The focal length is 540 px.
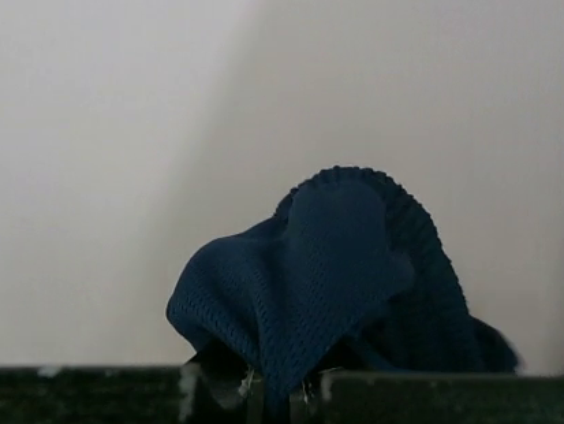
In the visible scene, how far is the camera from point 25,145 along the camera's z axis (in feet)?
1.51

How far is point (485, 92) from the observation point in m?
0.51

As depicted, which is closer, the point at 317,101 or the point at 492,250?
the point at 317,101

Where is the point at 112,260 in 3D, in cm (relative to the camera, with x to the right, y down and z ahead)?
(-17.6, 4.6, 54.7)

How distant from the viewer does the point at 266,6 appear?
1.394 ft

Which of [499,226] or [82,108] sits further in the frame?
[499,226]

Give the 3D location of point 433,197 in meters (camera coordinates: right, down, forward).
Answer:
(0.160, -0.019, 0.572)

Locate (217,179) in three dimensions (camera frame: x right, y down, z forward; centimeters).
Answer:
(-6.4, -3.4, 51.0)

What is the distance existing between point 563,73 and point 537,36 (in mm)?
54

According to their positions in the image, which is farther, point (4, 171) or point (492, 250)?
point (492, 250)

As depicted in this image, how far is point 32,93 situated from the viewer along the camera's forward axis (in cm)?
43.8

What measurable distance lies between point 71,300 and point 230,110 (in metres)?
0.28

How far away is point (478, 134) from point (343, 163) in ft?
0.46

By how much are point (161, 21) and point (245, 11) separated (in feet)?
0.22

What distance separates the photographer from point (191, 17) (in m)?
0.42

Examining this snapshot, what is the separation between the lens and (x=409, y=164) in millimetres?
540

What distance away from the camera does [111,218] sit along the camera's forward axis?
20.29 inches

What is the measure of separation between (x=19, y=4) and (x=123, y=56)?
82 mm

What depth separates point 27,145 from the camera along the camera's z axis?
0.46m

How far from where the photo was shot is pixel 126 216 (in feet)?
1.70

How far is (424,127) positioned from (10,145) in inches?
14.89
